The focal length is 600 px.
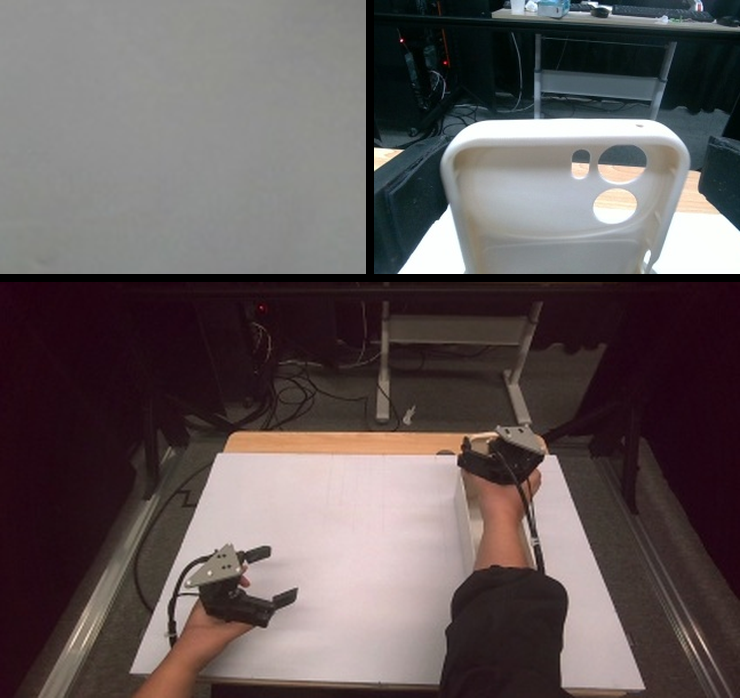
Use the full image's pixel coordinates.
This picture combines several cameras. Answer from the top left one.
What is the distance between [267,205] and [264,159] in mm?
19

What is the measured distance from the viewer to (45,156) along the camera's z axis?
19.4 centimetres

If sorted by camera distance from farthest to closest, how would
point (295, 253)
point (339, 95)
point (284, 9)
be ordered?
point (284, 9) > point (339, 95) > point (295, 253)

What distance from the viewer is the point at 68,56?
225mm

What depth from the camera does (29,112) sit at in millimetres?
205

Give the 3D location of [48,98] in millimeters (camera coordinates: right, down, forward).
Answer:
(-48, -14, 211)

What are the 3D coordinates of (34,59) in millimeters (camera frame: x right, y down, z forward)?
(-57, -30, 222)

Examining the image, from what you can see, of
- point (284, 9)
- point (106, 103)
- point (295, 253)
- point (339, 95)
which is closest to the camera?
point (295, 253)

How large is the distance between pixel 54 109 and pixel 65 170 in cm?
2.7

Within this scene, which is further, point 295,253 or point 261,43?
point 261,43

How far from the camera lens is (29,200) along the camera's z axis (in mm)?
182

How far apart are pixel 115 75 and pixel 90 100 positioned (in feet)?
0.053

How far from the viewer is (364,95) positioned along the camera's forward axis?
0.779 feet

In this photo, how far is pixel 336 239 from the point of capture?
0.629 feet

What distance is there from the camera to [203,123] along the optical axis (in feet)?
0.704

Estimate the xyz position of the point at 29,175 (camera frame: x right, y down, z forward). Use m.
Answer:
(-0.049, 0.012, 0.188)

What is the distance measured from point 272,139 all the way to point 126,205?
60 millimetres

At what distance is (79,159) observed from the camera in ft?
0.642

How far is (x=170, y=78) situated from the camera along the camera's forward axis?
0.227 metres

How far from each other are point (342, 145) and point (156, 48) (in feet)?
0.257

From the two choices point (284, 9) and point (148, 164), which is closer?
point (148, 164)
